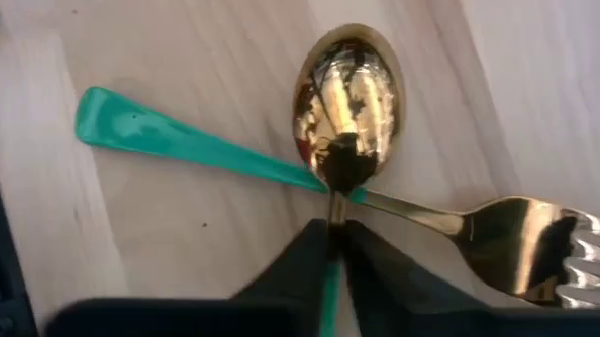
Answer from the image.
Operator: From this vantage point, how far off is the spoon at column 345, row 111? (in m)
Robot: It's roughly 0.088 meters from the lens.
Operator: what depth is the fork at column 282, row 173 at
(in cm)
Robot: It's roughly 10.0 centimeters from the lens.
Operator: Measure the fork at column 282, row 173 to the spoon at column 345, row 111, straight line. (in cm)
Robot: I'd say 2.7 centimeters.
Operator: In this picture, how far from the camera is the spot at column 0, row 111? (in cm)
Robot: That's 10.3 centimeters.
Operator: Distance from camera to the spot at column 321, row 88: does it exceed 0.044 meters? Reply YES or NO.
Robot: YES.
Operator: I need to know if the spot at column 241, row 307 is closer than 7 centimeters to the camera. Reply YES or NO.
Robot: YES.
